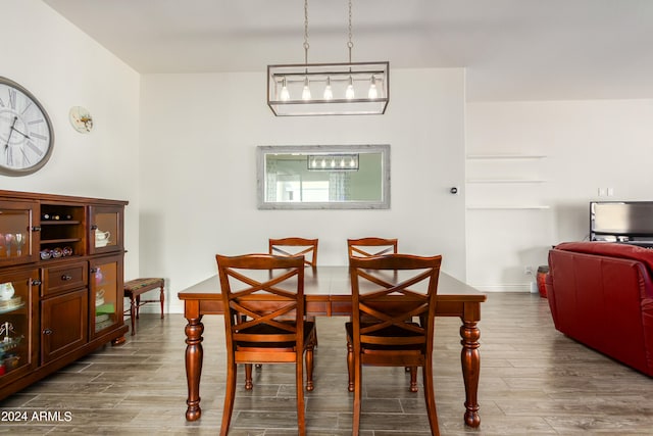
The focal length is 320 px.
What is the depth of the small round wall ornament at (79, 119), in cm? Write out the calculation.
Opposite edges: (80, 106), (80, 133)
Actual size ≈ 24.3 cm
Size in the image = 133 - 106 = 27 px
Depth = focal length * actual size / size in the image = 320 * 24.3 / 27 = 288.0 cm
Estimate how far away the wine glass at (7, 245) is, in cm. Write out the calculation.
Opposite edges: (7, 233), (7, 257)
Actual size ≈ 14.2 cm
Size in the image = 257 - 233 = 24 px
Depth = focal length * actual size / size in the image = 320 * 14.2 / 24 = 189.3 cm
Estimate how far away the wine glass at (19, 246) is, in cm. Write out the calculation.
Opposite edges: (18, 232), (18, 256)
Actual size ≈ 14.8 cm
Size in the image = 256 - 232 = 24 px
Depth = focal length * actual size / size in the image = 320 * 14.8 / 24 = 197.3 cm
